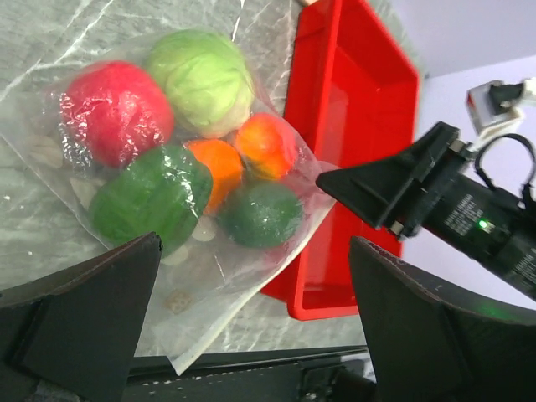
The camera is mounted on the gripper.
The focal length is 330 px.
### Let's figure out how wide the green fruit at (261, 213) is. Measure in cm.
6.7 centimeters

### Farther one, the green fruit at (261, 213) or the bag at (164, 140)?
the green fruit

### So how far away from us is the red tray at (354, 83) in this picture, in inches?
22.9 inches

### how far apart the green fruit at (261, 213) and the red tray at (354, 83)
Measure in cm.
40.4 centimeters

